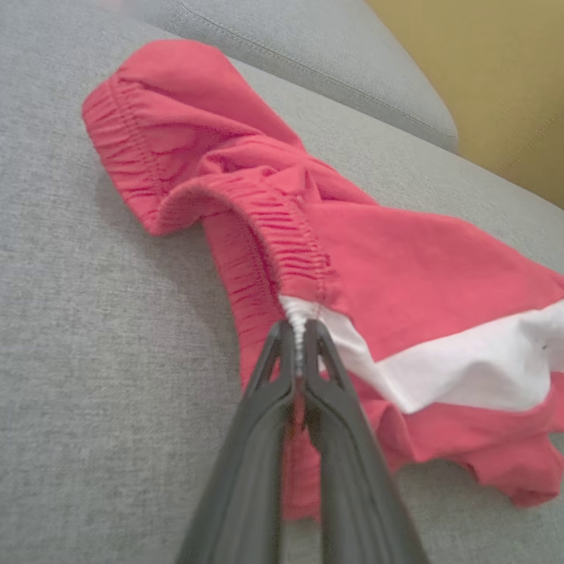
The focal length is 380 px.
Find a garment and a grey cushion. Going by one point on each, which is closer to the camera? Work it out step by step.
Garment: pixel (486, 353), depth ~ 12.4 cm
Grey cushion: pixel (319, 41), depth ~ 54.7 cm
Compare the depths: 12.4 < 54.7
Answer: garment
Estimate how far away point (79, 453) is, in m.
0.10
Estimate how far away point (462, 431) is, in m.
0.13
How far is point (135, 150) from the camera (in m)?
0.14
